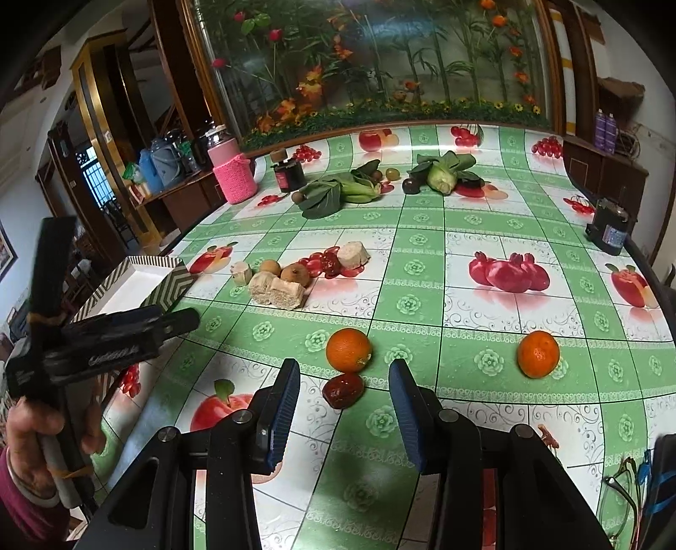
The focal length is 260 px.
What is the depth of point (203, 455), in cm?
6.3
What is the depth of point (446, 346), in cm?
18.3
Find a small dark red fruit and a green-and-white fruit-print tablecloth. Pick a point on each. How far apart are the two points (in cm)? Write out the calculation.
Small dark red fruit: pixel (343, 390), depth ≈ 16.1 cm
Green-and-white fruit-print tablecloth: pixel (422, 262), depth ≈ 25.2 cm
Difference in the image plane ≈ 12.5 cm
Depth difference = 25.2 - 16.1 = 9.1 cm
Total distance = √(difference in the image plane² + depth difference²) = √(12.5² + 9.1²) = 15.5 cm
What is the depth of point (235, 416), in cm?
7.5
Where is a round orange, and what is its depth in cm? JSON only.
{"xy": [349, 350], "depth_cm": 17.0}
